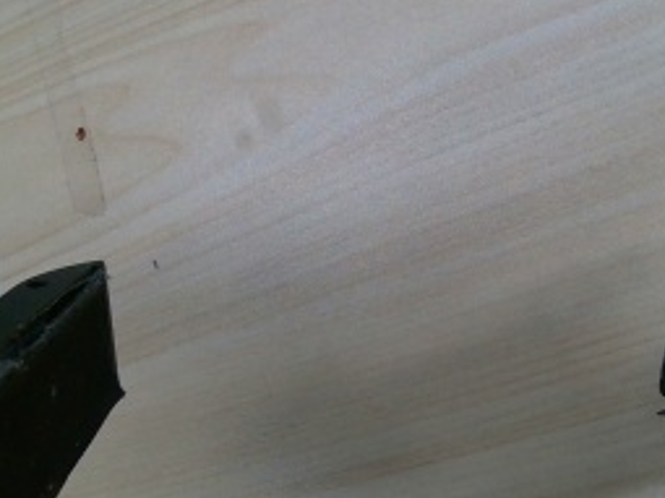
### Does point column 314, row 74 lie farther from the camera than point column 76, row 345? (Y/N)
Y

### Does point column 298, row 327 appear deeper in the image than point column 74, row 327? (Y/N)
Y

### does point column 316, row 238 sit further than 2.4 in away from the lens
(Y/N)
Y

### From the camera, how far is point column 207, row 423 in inches? Just the number.
5.2

